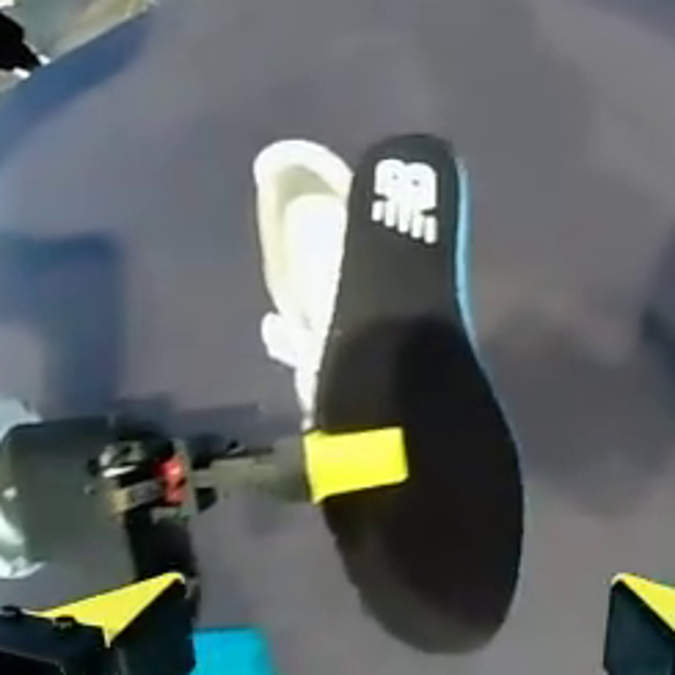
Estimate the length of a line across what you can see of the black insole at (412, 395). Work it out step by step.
Actual span ≈ 7.2 cm
Opposite edges: (319, 401), (492, 390)
Span in pixels = √((492 - 319)² + (401 - 390)²) = 173 px
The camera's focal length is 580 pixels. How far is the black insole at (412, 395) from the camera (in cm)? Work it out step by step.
Distance from the camera = focal length × actual span / span in pixels = 580 × 7.2 / 173 = 24.1 cm
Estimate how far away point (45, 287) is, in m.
0.52
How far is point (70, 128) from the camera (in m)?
0.52
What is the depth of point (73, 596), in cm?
51.1
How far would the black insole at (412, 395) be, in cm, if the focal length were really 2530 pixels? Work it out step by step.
Distance from the camera = focal length × actual span / span in pixels = 2530 × 7.2 / 173 = 105.3 cm
